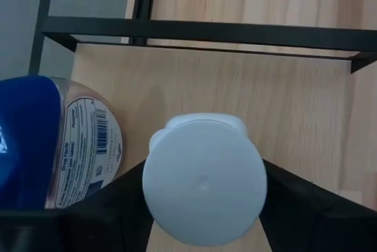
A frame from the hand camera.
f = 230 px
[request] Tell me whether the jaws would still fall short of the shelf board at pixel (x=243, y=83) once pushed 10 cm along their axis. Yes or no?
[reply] no
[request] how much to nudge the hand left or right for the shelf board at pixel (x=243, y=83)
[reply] 2.6 cm to the right to line up with the shelf board at pixel (x=243, y=83).
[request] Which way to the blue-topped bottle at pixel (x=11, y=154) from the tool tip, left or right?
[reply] It's left for the blue-topped bottle at pixel (x=11, y=154).
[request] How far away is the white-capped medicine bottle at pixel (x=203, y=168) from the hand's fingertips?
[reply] Something like 4.1 cm.
